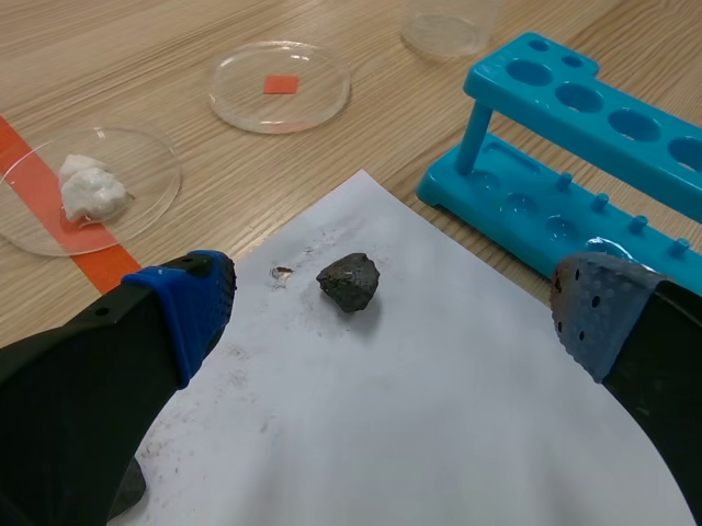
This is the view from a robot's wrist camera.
From the surface at 595,275 to the surface at 280,475 it is 12.0 centimetres.
Comparing how far the surface at 595,275 and the surface at 280,475 are from the camera, the nearer is the surface at 595,275.
From the viewpoint of this photo, the surface at 357,305 is 17.8 centimetres away.
The surface at 165,331 lies at roughly 8.8 centimetres from the camera.
Looking through the camera, the surface at 574,351 is about 10.4 centimetres away.
Between the surface at 416,473 and the surface at 574,351, the distance is 7.9 centimetres.
